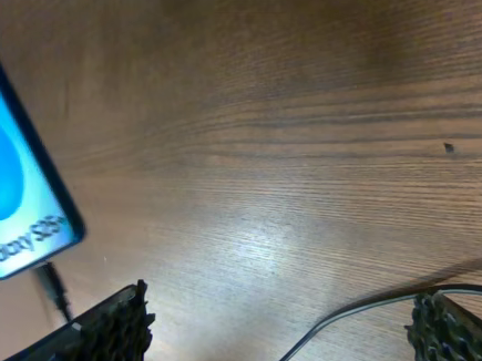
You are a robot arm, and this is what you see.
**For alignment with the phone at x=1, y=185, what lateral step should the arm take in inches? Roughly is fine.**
6 left

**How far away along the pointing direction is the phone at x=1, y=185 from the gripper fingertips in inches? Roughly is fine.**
3

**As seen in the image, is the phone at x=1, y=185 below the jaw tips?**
no

